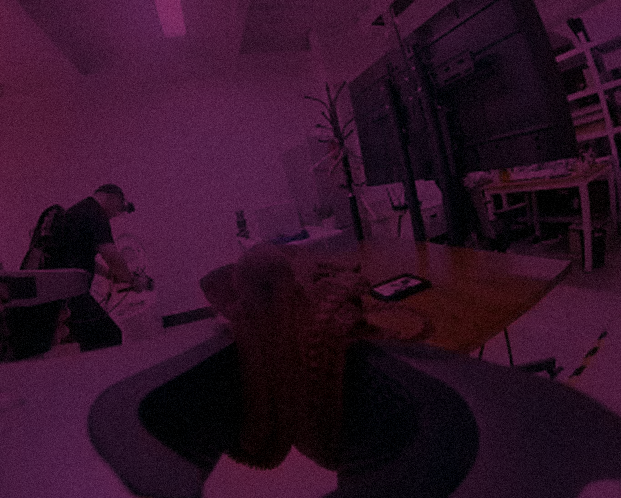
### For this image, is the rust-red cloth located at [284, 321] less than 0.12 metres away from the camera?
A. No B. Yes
B.

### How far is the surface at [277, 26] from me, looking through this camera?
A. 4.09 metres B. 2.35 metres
B.

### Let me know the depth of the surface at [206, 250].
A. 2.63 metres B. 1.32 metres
A.

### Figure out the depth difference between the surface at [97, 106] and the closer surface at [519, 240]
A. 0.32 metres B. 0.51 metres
A.

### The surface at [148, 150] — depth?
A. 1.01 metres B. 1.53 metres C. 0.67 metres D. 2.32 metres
D.

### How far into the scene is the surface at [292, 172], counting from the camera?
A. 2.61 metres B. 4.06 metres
A.

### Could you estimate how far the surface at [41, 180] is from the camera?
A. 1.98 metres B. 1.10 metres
A.

